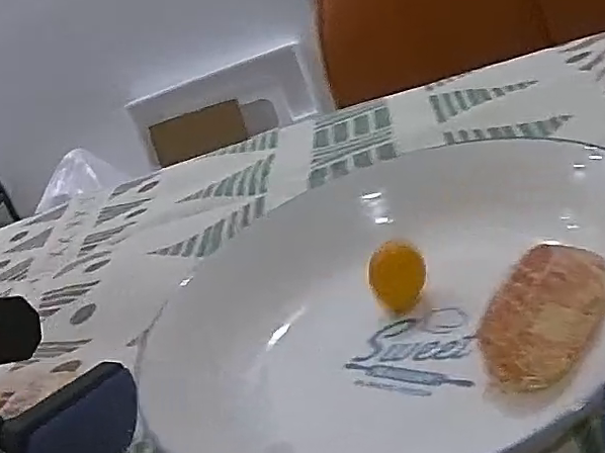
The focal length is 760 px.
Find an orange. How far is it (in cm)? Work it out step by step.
Position in the image: (396, 274)
Opposite edges: (397, 240), (397, 313)
Size in the image = 313 - 240 = 73 px
True size: about 3.1 cm
Distance = focal length * true size / size in the image = 760 * 3.1 / 73 = 32.3 cm
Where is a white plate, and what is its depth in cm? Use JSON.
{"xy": [278, 379], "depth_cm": 29.4}
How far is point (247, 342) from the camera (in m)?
0.313
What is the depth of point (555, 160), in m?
0.315
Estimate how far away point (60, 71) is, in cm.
182.5
